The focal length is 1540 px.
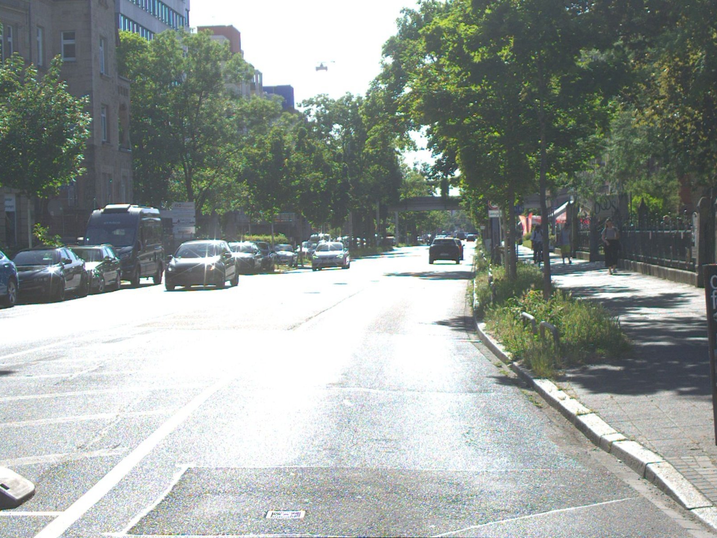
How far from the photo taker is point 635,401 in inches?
542

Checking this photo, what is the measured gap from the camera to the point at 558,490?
9.63 meters

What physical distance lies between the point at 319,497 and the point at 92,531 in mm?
1678

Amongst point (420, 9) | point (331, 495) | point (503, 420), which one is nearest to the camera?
point (331, 495)

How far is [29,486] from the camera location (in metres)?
9.10

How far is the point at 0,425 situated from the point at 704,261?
2583 centimetres

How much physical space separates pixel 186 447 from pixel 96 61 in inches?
2690

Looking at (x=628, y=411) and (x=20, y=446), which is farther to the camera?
(x=628, y=411)

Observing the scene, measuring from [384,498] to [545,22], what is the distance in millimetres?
13647

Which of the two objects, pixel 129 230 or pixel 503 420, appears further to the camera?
pixel 129 230

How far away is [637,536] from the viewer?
26.5 feet

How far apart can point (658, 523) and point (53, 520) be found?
3317 millimetres

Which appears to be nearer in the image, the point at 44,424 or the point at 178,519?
the point at 178,519

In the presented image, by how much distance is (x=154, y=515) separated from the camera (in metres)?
8.53

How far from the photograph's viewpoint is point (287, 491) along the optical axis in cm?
950

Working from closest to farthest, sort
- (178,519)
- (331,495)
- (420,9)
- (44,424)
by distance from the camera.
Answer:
(178,519) → (331,495) → (44,424) → (420,9)

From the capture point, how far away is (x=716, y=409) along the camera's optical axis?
505 inches

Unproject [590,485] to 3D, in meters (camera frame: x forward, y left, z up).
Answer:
(9.77, -1.48, -1.37)

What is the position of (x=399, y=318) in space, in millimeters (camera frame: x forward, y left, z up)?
(29138, -766, -931)

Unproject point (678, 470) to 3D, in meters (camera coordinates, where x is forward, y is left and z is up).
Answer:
(9.86, -2.05, -1.28)

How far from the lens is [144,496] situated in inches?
367

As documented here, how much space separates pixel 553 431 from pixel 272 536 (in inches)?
198

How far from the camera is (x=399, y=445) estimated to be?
454 inches
